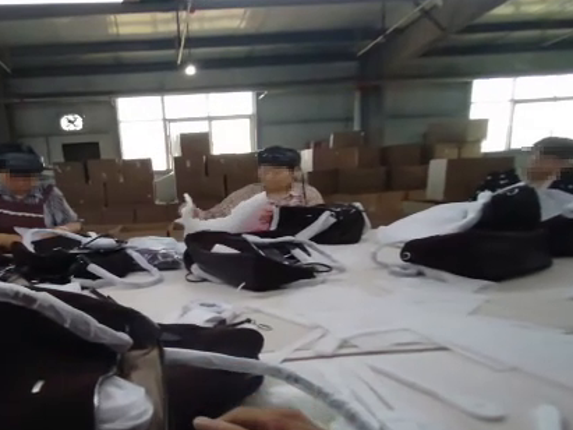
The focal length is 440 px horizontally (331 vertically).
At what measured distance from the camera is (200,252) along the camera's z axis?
108.3 centimetres

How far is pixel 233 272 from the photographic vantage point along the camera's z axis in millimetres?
1031

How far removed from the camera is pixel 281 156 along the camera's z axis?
76.34 inches

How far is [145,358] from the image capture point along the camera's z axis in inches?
15.93

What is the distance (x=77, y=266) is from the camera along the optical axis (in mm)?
1008

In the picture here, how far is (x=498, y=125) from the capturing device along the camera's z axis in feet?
28.293

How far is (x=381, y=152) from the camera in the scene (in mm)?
7591

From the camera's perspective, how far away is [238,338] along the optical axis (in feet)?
1.809

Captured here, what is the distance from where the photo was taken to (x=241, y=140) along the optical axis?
20.461 feet

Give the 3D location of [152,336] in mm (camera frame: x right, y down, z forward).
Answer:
(-136, 166, 420)
